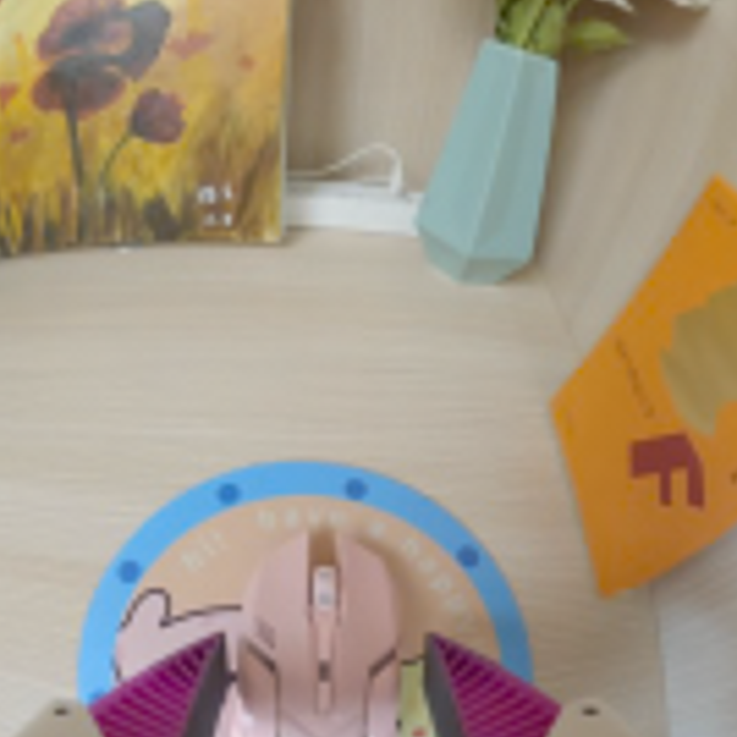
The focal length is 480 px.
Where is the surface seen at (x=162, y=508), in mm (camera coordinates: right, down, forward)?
(-104, 68, 220)

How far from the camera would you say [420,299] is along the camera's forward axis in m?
0.36

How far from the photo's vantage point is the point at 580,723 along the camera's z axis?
8.0cm

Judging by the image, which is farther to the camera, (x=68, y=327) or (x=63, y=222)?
(x=63, y=222)

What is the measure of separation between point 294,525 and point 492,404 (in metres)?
0.15

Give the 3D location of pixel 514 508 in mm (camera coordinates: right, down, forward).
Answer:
(83, 75, 252)

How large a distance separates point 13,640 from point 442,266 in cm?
38.9

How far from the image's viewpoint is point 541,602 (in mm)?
215

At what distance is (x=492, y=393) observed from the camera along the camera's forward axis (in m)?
0.31

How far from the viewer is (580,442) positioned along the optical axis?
264 mm

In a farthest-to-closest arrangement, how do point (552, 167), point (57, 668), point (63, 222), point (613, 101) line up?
point (552, 167) > point (63, 222) > point (613, 101) > point (57, 668)

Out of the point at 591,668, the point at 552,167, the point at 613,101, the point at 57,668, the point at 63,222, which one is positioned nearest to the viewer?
the point at 57,668

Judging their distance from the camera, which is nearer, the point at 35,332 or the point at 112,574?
the point at 112,574

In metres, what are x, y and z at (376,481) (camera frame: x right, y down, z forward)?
(0.005, 0.059, 0.249)

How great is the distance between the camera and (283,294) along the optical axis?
34.7 cm

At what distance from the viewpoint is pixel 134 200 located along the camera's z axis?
0.34m

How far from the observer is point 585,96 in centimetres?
31.8

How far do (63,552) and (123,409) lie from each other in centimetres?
9.5

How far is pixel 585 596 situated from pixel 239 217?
1.158ft

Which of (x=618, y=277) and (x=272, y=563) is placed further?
(x=618, y=277)

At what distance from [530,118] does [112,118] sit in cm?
29.9

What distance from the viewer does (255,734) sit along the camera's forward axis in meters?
0.13

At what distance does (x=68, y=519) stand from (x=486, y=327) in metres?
0.31
